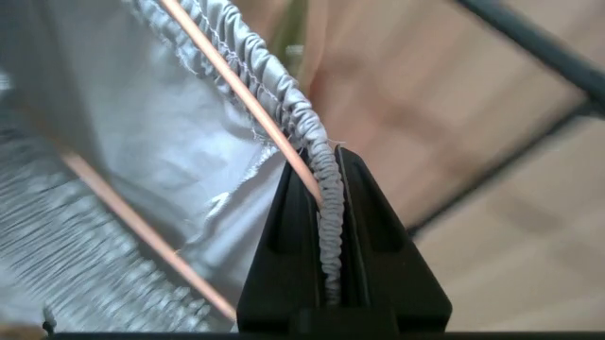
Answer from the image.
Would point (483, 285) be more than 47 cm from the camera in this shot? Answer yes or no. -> Yes.
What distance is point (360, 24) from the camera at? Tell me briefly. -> Looks like 62.5 cm.
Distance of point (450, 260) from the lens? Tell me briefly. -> Its depth is about 92.4 cm.
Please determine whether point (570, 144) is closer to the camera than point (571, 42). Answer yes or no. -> No.
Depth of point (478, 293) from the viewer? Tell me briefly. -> It's 96.3 cm away.
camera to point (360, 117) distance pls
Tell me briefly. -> Estimated at 75.4 cm.
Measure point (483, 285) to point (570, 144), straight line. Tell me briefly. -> approx 52.5 cm
